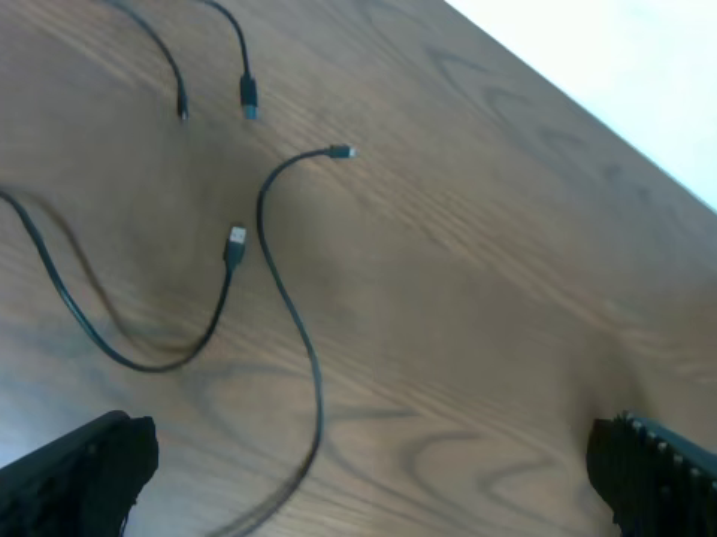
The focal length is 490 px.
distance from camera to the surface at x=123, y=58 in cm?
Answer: Looks like 41.9 cm.
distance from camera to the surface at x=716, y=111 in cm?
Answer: Looks like 68.7 cm.
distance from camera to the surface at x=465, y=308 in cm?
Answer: Looks like 52.6 cm.
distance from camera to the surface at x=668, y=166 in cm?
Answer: Looks like 80.4 cm.
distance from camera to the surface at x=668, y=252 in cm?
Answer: Looks like 75.0 cm.
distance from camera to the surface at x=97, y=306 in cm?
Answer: Looks like 36.3 cm.
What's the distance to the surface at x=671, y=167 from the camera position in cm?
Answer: 80.5 cm or so.
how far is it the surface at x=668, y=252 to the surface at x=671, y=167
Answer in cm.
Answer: I get 16.3 cm.
